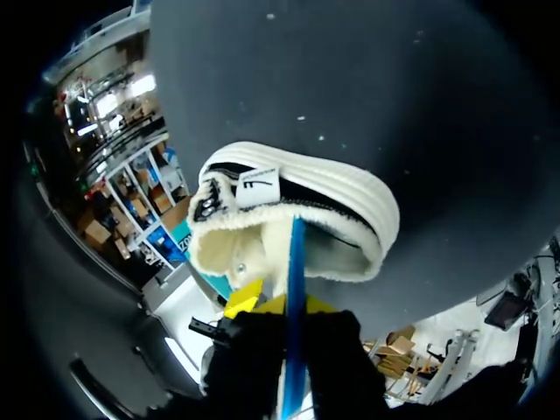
How far does the camera sit from the surface at (424, 212)? Round it. Say it as you would aloud.
ten centimetres

Tell me the distance from the camera to the surface at (160, 255). Round it. Say it as you would aloud.
two hundred eighty-one centimetres

How far back from the lens is the surface at (315, 180)? Round it. Say it as you would aloud.
twelve centimetres

Is the surface at (156, 109) farther from the camera than the surface at (181, 238)? (yes/no)
yes

Distance from the surface at (181, 238) to the surface at (297, 168)? Round it. Say it as you would aloud.
fifty-eight centimetres

